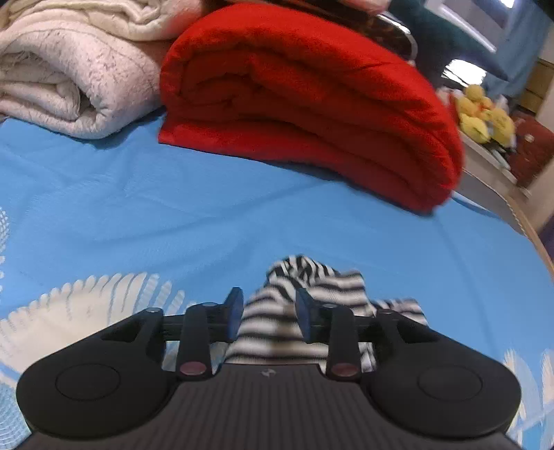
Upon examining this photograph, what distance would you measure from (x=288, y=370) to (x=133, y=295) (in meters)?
0.194

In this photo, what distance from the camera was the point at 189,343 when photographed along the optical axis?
0.071m

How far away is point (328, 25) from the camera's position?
0.284m

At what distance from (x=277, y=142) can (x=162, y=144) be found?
0.184 m

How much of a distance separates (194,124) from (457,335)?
516 mm

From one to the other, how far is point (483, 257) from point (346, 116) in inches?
17.82

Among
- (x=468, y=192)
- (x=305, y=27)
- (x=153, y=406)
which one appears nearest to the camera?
(x=153, y=406)

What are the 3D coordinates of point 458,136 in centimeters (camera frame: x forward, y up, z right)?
(33.4, 16.2, 32.4)

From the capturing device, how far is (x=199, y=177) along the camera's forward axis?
0.343m

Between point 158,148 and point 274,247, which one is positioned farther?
point 158,148

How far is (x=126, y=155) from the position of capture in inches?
13.16

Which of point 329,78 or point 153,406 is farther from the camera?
point 329,78

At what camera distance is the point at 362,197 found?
43.0 centimetres

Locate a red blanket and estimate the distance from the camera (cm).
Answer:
[311, 103], 31.6 cm

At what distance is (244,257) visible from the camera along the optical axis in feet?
0.912

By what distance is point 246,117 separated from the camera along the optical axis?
0.361m

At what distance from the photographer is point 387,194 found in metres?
0.439

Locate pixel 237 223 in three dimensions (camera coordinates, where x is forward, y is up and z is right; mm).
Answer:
(307, 10, -40)
